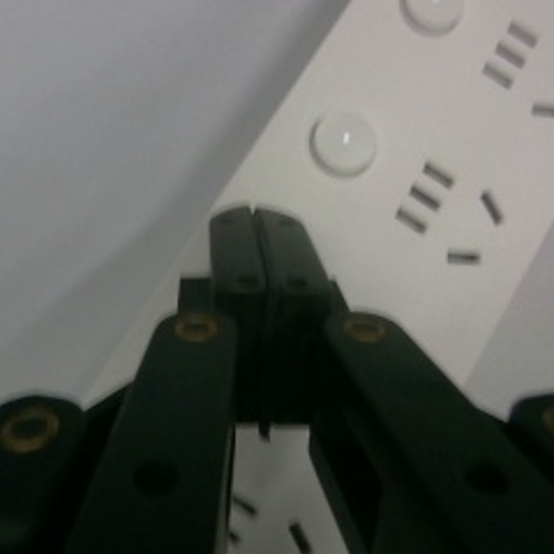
Does a leftward nudge carry the power strip away from the centre or toward the centre of the image?
A: toward the centre
B: away from the centre
A

Should the camera pan left to bring the power strip to the centre of the shot?
A: no
B: yes
A

